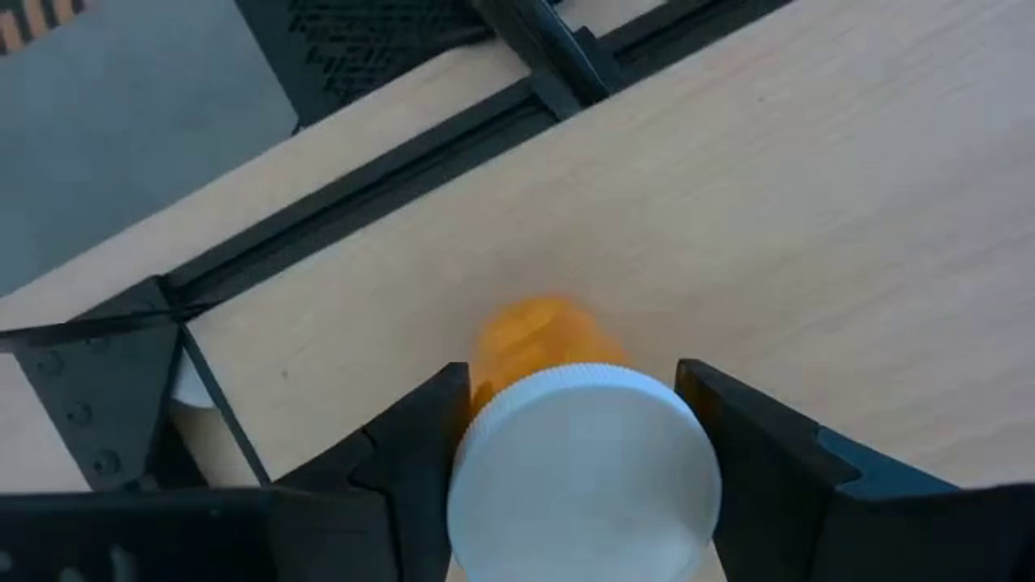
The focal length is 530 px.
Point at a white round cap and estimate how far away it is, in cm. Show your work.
Pixel: (587, 487)
Endpoints: (455, 472), (718, 472)
Size in pixels = 718 − 455 = 263 px
True size ≈ 4.0 cm
Distance = focal length × true size ÷ size in pixels = 530 × 4.0 ÷ 263 = 8.1 cm
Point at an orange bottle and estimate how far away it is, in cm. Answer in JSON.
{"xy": [544, 333], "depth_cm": 12.9}
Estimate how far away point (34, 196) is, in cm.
118.0
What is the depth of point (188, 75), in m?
1.118
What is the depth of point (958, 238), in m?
0.136
